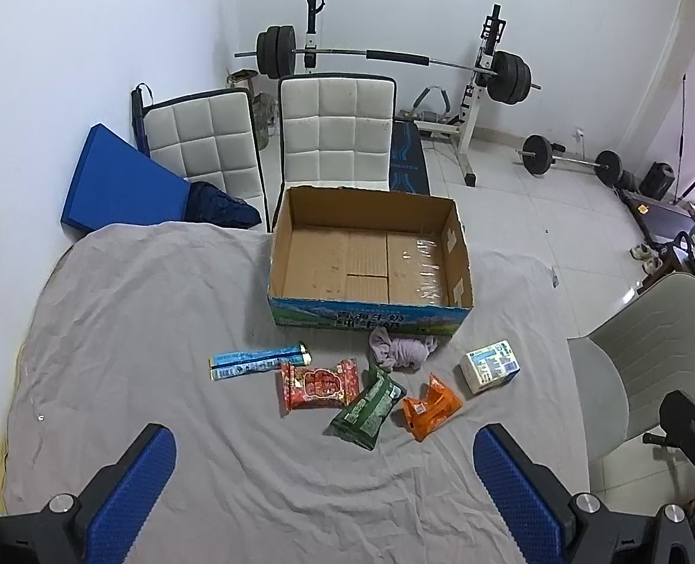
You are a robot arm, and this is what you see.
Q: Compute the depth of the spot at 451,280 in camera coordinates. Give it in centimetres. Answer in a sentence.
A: The camera is 69.3 centimeters from the spot at 451,280.
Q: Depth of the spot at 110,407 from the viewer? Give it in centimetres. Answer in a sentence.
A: I'd say 51.5 centimeters.
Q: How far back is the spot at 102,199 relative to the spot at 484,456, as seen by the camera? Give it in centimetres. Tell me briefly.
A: Approximately 67.1 centimeters.
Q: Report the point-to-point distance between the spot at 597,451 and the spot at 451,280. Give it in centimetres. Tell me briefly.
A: About 74.0 centimeters apart.
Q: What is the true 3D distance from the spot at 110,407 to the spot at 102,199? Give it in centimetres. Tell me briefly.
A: Approximately 56.7 centimeters.
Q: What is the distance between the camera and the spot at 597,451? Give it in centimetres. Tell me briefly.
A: About 79.9 centimeters.
